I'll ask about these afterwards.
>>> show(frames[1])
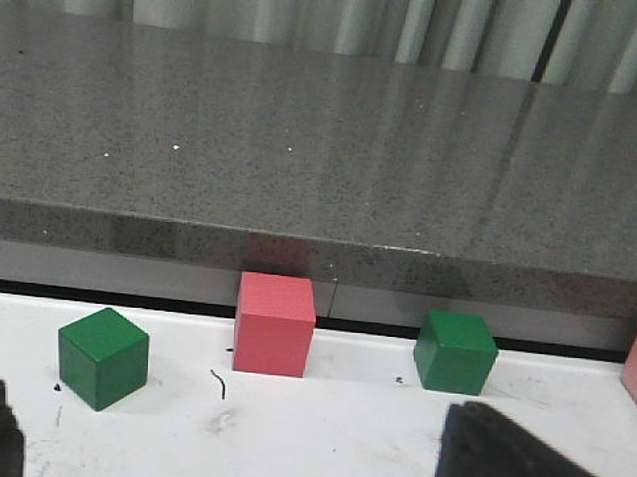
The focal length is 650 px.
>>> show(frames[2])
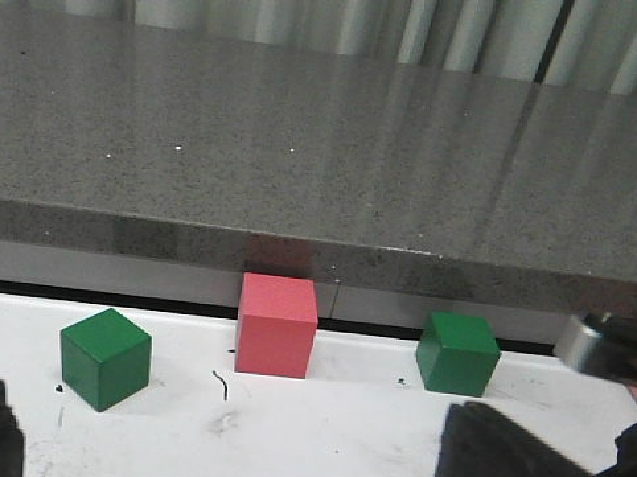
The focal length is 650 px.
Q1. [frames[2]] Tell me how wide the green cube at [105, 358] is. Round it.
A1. 8 cm

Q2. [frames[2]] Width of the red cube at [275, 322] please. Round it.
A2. 6 cm

